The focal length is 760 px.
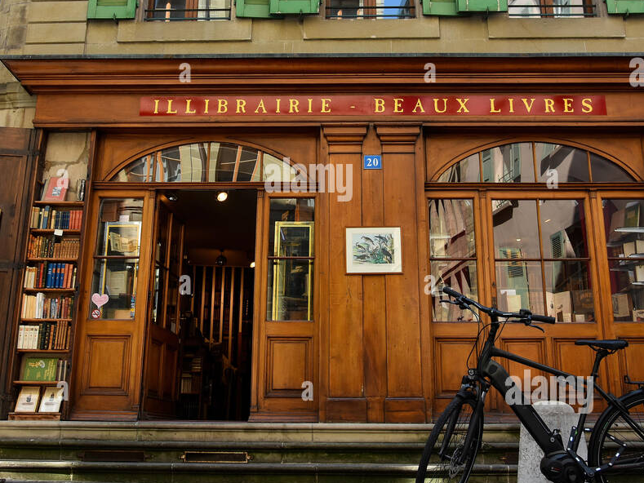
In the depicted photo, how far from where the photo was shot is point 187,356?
1121cm

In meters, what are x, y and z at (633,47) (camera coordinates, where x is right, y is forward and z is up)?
(3.64, 8.92, 2.27)

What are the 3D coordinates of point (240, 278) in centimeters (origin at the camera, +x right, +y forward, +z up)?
(-143, 1335, -65)

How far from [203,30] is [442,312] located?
4306 millimetres

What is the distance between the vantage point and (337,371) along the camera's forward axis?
7.91m

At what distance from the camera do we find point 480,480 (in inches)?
276

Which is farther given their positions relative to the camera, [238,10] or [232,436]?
[238,10]

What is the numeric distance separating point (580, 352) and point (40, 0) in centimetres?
747

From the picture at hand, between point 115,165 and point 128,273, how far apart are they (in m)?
1.28

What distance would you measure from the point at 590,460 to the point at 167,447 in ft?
13.2

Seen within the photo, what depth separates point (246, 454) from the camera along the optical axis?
7336mm

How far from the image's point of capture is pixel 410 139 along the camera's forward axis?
856 cm

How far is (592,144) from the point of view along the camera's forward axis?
874cm

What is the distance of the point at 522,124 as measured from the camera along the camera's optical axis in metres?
8.63

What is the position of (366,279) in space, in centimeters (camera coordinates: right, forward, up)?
(47, 815, -40)

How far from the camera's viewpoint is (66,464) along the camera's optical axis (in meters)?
7.21

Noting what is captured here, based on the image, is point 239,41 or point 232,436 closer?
point 232,436

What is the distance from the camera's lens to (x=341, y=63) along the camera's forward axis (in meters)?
8.66

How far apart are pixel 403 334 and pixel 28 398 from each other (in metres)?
3.98

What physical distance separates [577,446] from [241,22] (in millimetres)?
6193
